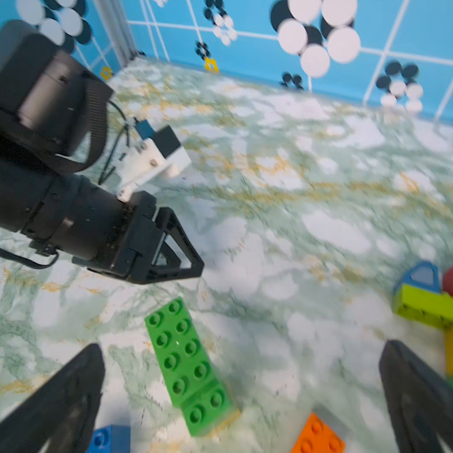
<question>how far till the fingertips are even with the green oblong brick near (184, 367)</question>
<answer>approximately 2.3 in</answer>
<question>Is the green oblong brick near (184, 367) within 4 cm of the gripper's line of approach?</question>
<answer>no</answer>
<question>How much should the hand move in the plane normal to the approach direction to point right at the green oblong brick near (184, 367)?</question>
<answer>1.4 in to the left, 3.6 in down</answer>
